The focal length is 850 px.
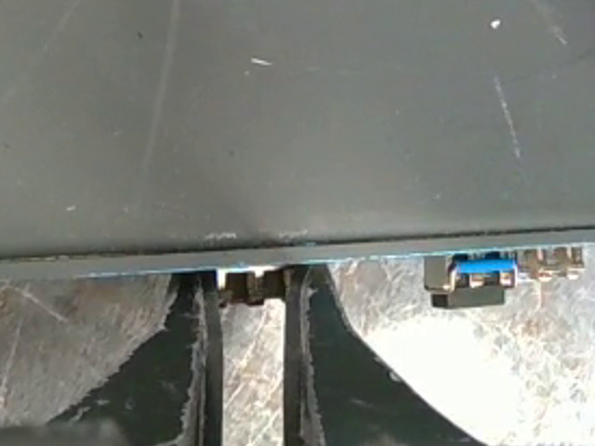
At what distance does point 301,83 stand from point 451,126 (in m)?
0.026

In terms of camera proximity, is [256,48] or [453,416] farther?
[453,416]

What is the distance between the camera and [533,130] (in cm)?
14.0

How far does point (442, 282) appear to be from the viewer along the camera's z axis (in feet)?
0.487

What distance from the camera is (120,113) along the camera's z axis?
0.117m

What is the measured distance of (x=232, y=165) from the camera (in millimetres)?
122

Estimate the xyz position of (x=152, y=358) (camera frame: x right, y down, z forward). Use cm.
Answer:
(-1.7, 1.6, 10.0)

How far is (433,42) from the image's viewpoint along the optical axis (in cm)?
13.4

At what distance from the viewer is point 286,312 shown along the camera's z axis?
117mm

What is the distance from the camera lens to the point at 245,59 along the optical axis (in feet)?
0.404

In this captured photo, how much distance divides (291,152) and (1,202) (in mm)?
42

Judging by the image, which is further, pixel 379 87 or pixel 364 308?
pixel 364 308

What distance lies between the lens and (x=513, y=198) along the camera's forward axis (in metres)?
0.139

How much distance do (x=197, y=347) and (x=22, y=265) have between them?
0.089 ft

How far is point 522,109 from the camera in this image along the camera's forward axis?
0.139 m

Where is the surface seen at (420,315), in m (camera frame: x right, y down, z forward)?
(0.026, 0.019, 0.181)

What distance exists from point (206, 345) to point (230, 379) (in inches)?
0.54

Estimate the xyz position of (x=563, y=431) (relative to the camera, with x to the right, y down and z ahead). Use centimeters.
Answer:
(5.9, 4.6, 19.3)

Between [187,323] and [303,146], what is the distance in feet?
0.106

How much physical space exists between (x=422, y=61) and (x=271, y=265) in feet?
0.132

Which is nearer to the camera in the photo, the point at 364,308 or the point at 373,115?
the point at 373,115
